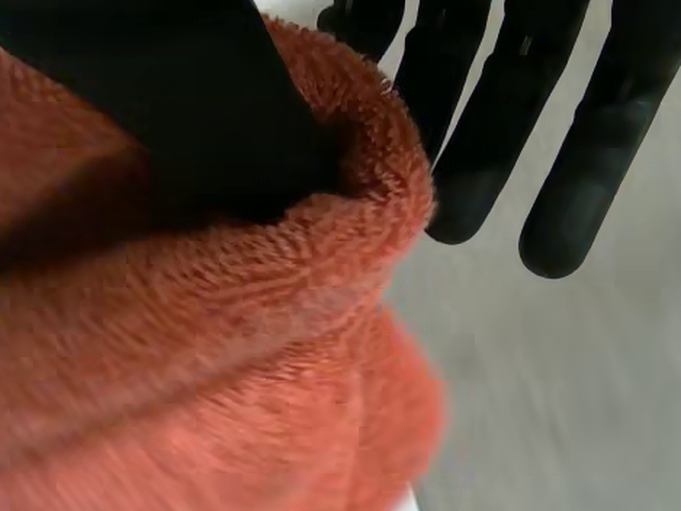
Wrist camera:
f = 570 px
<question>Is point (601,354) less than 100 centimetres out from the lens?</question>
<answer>Yes.</answer>
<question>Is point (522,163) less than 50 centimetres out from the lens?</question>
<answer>No.</answer>
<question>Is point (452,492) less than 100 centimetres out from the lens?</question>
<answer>Yes.</answer>
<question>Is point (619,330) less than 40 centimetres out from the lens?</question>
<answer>No.</answer>
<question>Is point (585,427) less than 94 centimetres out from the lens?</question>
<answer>Yes.</answer>
